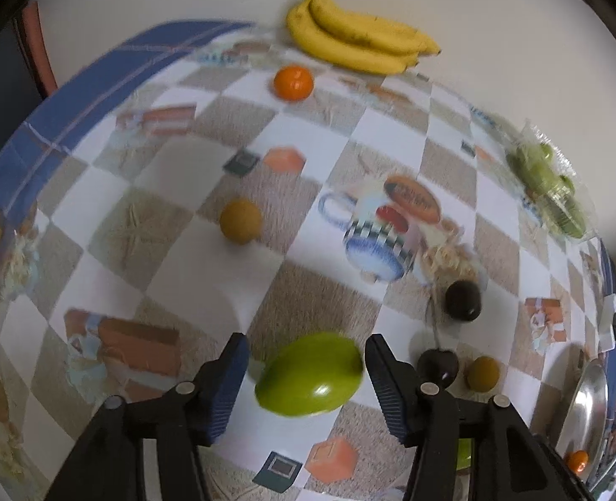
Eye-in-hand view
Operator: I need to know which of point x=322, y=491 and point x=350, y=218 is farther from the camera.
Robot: point x=350, y=218
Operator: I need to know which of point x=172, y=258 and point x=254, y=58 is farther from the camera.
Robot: point x=254, y=58
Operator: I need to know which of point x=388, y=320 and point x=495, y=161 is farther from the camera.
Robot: point x=495, y=161
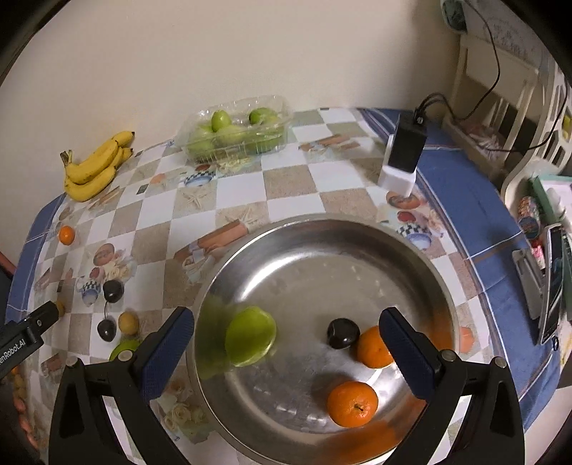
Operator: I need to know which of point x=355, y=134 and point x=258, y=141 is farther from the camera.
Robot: point x=355, y=134
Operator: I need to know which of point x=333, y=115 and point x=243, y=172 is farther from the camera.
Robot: point x=333, y=115
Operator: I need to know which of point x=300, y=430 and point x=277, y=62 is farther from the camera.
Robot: point x=277, y=62
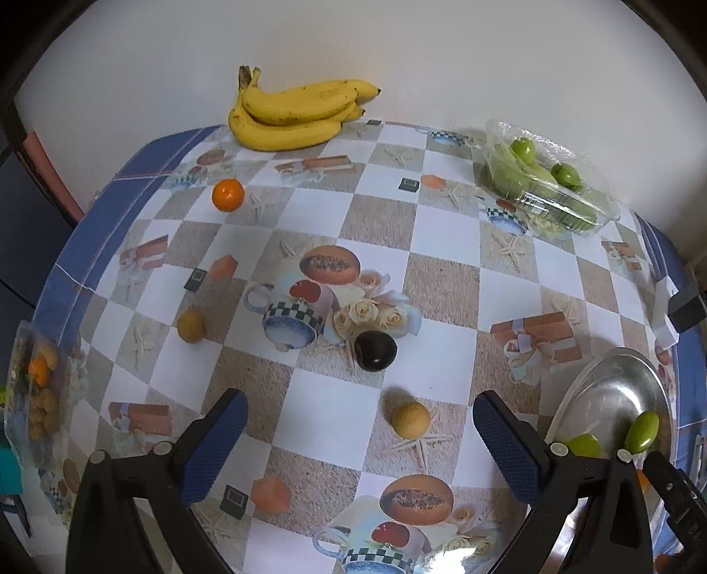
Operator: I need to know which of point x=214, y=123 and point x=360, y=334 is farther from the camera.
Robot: point x=214, y=123
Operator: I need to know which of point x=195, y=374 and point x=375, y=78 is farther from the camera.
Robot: point x=375, y=78
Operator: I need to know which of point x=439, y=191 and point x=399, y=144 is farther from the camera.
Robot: point x=399, y=144
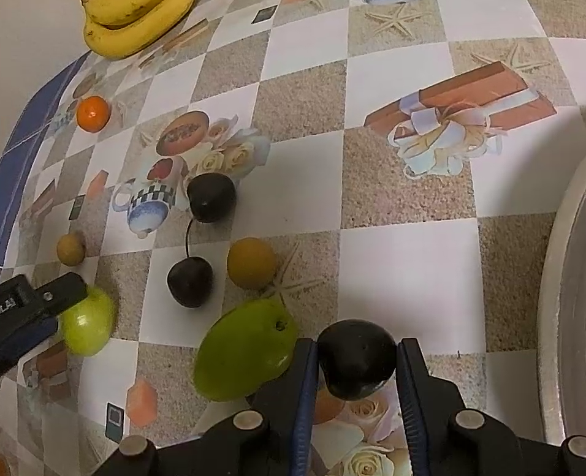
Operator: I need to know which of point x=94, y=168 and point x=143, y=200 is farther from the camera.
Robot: point x=94, y=168
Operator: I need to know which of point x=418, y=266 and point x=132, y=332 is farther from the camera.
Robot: point x=132, y=332
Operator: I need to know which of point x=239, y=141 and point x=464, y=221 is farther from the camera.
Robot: point x=239, y=141
